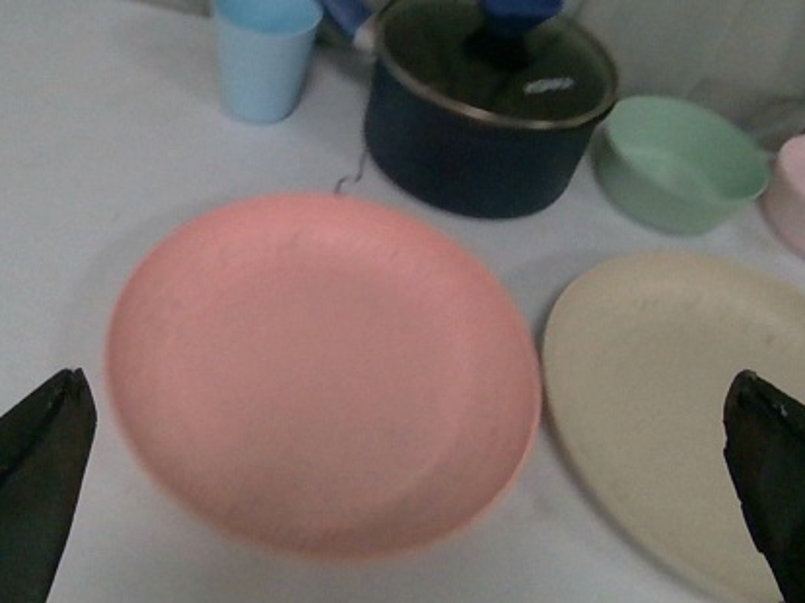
Along where the gripper points, the separation between its tips and the beige plate near x=648, y=337 is 29 centimetres.
To line up with the beige plate near x=648, y=337, the gripper must shift right.
Right now, the shallow round matte pink plate near x=325, y=368 is 33 centimetres from the gripper tips.
